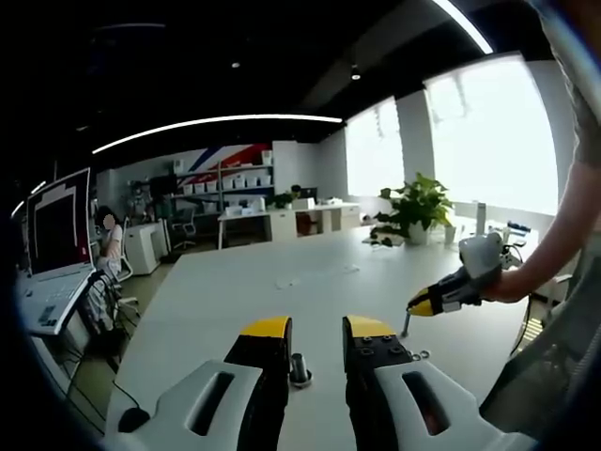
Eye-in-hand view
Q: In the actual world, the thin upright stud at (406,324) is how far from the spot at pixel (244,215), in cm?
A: approx. 286.6 centimeters
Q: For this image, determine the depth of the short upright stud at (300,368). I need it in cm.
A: approx. 23.2 centimeters
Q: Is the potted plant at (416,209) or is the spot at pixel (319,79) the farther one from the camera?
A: the spot at pixel (319,79)
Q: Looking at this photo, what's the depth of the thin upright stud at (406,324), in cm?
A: approx. 31.9 centimeters
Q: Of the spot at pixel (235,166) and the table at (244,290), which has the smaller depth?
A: the table at (244,290)
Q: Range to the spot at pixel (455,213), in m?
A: approx. 2.048 meters
